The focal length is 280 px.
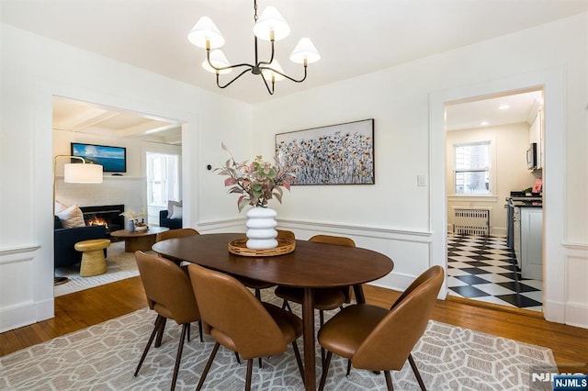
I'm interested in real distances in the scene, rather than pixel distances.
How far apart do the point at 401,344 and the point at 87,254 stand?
407 cm

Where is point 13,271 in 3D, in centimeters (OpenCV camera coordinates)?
(-235, 64, 234)

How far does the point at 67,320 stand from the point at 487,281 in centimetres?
443

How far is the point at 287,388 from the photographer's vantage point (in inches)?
63.9

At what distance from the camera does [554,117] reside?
2320 millimetres

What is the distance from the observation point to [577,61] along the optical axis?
88.9 inches

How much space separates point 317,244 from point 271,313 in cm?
71

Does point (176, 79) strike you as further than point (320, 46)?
Yes

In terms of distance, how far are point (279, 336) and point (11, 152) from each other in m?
2.68

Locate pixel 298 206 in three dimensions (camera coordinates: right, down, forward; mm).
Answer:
(59, 152, 4012)

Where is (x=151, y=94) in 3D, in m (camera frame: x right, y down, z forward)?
(-1.64, -1.16, 3.21)

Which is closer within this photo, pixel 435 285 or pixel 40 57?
pixel 435 285

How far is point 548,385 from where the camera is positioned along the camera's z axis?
161 cm

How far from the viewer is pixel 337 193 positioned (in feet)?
11.8

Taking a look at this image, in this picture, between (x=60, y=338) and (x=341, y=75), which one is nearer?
(x=60, y=338)

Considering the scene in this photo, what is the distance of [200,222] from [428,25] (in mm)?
3271

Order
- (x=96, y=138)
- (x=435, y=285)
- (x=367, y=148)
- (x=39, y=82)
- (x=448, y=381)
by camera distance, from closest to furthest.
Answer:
(x=435, y=285) < (x=448, y=381) < (x=39, y=82) < (x=367, y=148) < (x=96, y=138)

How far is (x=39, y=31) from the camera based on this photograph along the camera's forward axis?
7.83 ft

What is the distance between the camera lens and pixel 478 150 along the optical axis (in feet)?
20.9

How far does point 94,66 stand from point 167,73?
0.72 m

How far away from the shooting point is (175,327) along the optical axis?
2.37m

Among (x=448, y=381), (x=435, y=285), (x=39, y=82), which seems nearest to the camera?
(x=435, y=285)

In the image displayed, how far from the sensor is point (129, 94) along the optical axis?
3.02m
